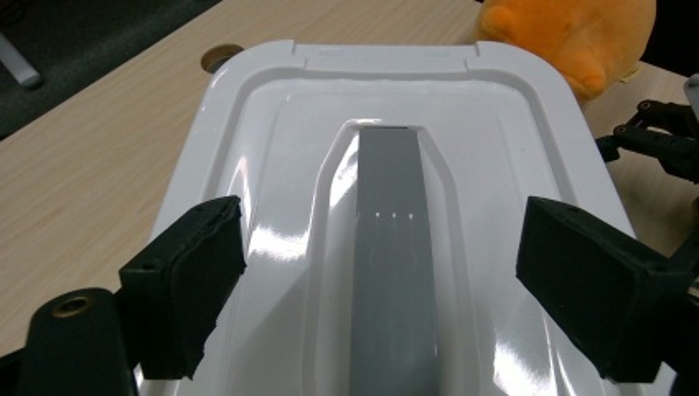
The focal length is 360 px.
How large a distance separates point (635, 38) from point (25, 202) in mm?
506

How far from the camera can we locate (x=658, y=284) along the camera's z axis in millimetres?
61

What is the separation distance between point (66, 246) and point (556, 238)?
33.2 cm

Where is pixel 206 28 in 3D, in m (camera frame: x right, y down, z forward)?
(-0.166, -0.197, 0.414)

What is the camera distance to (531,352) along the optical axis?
102 mm

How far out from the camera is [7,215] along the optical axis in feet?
0.956

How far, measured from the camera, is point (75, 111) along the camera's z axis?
351mm

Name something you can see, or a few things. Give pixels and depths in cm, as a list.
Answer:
- grey handle (394, 248): 11.7 cm

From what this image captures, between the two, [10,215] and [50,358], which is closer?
[50,358]

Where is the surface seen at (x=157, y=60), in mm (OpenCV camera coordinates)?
(-210, -150, 387)

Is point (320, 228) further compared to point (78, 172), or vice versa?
point (78, 172)

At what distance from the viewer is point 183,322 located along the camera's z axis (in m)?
0.067

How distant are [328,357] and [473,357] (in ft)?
0.161

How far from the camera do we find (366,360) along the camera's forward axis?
101 millimetres

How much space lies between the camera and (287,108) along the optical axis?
168 mm

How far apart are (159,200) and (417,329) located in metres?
0.264

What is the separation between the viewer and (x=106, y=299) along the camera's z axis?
61 mm

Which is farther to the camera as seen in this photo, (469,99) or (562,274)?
(469,99)
